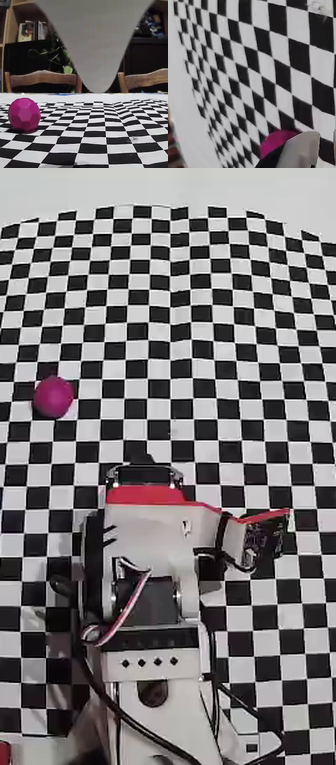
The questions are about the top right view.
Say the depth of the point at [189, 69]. I'd say 41.0 cm.
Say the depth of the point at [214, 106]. I'd say 36.9 cm.
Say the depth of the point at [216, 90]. I'd say 34.2 cm.
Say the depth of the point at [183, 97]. I'd say 49.2 cm.
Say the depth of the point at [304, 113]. I'd say 20.8 cm.
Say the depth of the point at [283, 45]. I'd say 20.2 cm.
